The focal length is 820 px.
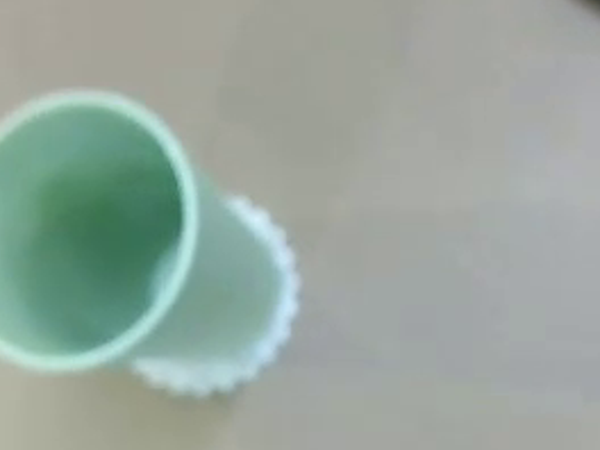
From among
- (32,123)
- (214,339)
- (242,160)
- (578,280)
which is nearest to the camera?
(32,123)

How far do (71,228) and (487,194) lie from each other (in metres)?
0.191

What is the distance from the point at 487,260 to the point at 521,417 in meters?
0.074

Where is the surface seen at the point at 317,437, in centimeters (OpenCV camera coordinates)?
(0.8, 9.9, 37.9)

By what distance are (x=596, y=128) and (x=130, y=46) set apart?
0.246 m

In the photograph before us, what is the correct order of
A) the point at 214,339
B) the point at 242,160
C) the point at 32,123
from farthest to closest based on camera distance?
1. the point at 242,160
2. the point at 214,339
3. the point at 32,123

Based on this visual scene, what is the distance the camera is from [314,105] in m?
0.411

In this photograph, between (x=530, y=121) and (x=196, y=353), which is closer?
(x=196, y=353)

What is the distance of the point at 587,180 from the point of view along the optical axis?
37.6cm

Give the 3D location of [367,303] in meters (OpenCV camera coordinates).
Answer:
(0.031, 0.036, 0.386)

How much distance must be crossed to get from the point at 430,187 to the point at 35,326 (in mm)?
199

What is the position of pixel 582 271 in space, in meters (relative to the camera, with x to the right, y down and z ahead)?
(0.131, 0.020, 0.369)

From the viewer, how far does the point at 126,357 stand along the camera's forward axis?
0.825 feet

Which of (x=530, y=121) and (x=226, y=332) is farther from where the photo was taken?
(x=530, y=121)

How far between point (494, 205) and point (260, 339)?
127 millimetres

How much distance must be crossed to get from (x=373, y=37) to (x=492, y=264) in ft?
0.422

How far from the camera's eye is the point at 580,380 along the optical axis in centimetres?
35.9

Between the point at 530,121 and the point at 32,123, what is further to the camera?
the point at 530,121

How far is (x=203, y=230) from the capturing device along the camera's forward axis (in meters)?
0.248

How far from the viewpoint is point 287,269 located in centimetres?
39.5

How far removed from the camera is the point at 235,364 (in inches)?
15.34

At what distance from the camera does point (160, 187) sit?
1.086 ft

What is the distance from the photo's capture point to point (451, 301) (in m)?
0.379
